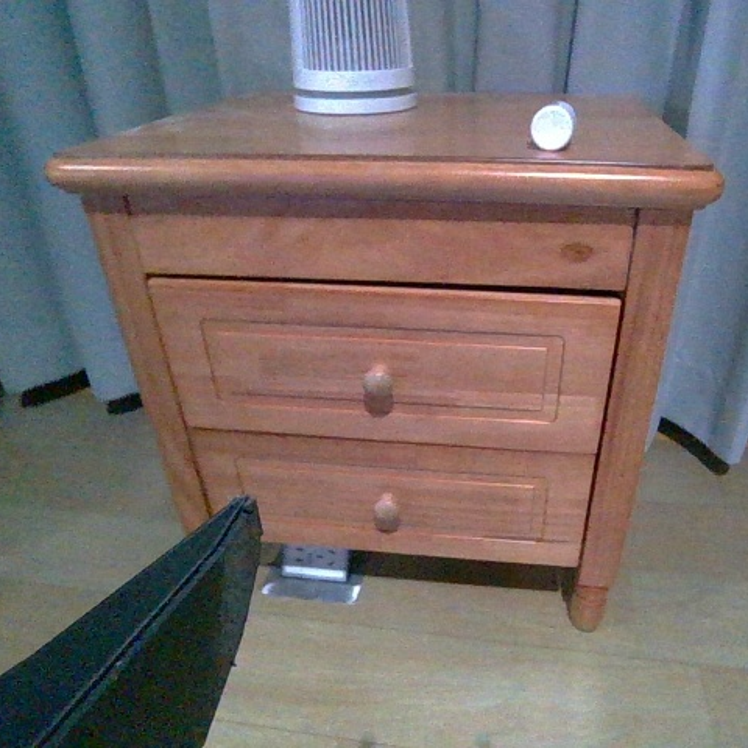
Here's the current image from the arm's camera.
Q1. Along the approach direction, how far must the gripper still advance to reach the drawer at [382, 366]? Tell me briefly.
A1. It's 37.1 centimeters.

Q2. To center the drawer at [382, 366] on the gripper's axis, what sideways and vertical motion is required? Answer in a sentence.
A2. It's 7.1 centimeters left and 17.5 centimeters down in the gripper's frame.

